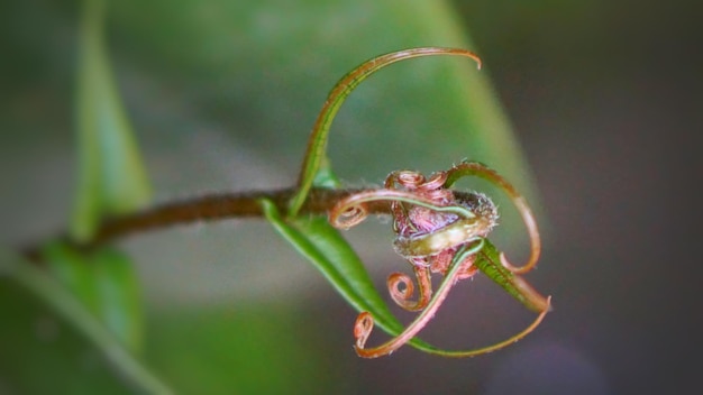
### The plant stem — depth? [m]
0.146 metres

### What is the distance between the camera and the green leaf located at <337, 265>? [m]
0.132 metres

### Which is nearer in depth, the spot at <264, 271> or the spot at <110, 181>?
the spot at <110, 181>

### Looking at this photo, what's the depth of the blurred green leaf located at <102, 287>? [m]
0.186 metres

